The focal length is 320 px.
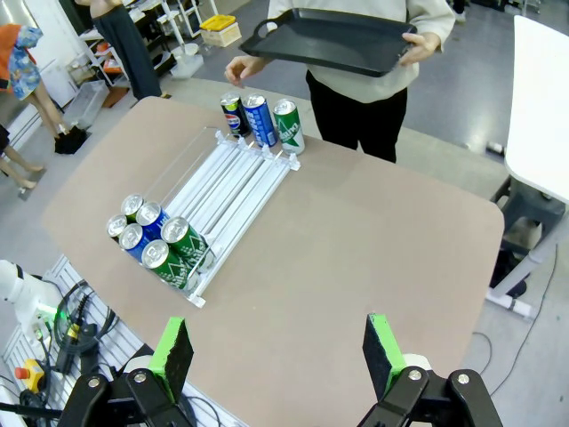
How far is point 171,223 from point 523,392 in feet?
5.313

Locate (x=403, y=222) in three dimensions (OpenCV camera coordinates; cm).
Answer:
(23.0, 0.6, 59.8)

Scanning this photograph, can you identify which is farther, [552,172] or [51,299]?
[51,299]

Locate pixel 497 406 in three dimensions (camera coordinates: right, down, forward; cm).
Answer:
(96.7, 84.7, 105.9)

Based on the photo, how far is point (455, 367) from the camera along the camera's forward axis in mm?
443

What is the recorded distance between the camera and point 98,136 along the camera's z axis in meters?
2.517

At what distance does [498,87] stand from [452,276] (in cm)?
232.2

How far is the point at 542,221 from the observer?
3.574ft

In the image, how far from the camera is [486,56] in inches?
87.51

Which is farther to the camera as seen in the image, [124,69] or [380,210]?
[124,69]

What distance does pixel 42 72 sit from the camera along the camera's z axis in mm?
2585

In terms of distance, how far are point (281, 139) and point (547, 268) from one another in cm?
160.7

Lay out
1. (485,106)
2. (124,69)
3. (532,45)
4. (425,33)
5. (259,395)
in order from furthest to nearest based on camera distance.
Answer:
(124,69), (485,106), (532,45), (425,33), (259,395)

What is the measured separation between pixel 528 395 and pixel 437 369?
1213 millimetres

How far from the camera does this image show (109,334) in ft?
2.455

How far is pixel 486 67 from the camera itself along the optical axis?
2.146 m

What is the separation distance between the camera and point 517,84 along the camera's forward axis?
2.521ft

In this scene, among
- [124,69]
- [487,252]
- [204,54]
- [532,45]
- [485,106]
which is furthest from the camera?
[204,54]

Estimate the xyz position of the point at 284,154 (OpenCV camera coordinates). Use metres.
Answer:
(-0.002, -0.153, 0.743)

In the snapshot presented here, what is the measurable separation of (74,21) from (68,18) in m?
0.123

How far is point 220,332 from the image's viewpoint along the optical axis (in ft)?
1.823

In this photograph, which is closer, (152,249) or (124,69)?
(152,249)

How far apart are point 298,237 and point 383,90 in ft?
1.643
